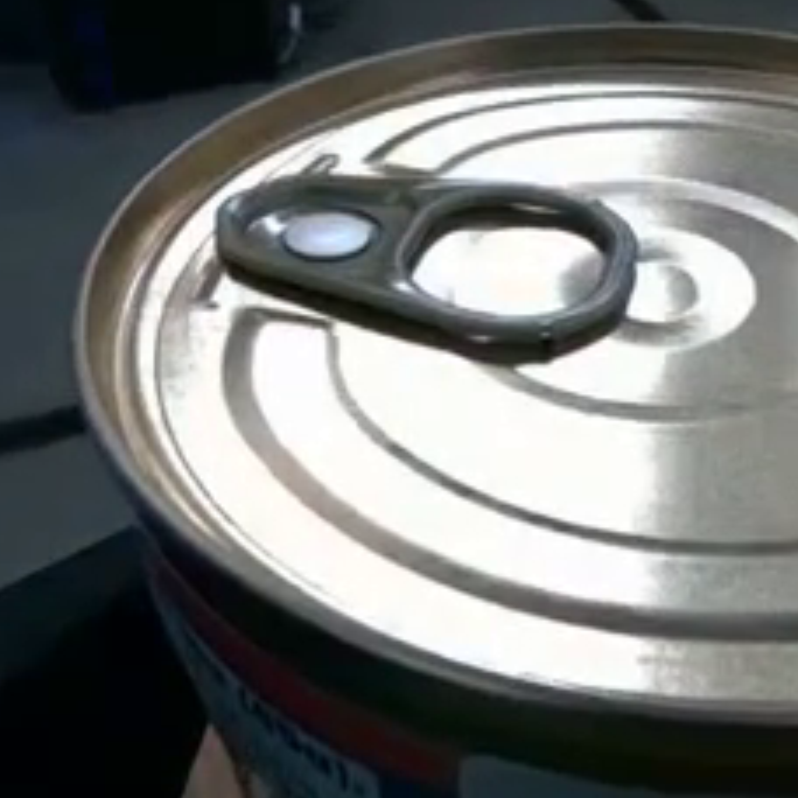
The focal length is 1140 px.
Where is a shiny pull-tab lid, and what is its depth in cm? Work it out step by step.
Location: (323, 232)
Edges: (219, 241), (633, 286)
Span in the image = sqrt((633 - 219)**2 + (286 - 241)**2) = 416 px
True span ~ 3.3 cm
Depth = focal length * true span / span in the image = 1140 * 3.3 / 416 = 9.0 cm
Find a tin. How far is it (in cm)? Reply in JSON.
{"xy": [719, 414], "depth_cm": 8.2}
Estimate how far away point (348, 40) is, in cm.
267.5
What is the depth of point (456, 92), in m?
0.112
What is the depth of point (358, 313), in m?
0.087
